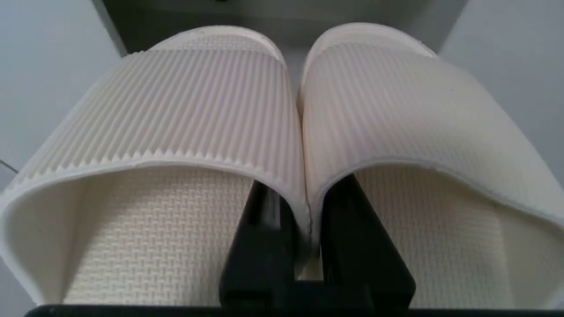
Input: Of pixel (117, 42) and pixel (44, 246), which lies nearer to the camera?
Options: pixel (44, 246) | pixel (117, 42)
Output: pixel (44, 246)
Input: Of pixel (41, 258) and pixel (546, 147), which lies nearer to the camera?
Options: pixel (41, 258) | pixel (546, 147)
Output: pixel (41, 258)
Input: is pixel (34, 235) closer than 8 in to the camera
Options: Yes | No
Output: Yes
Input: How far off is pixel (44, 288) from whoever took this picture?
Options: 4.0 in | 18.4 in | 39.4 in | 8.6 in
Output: 4.0 in
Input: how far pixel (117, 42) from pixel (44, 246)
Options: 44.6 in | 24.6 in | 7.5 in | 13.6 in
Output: 7.5 in
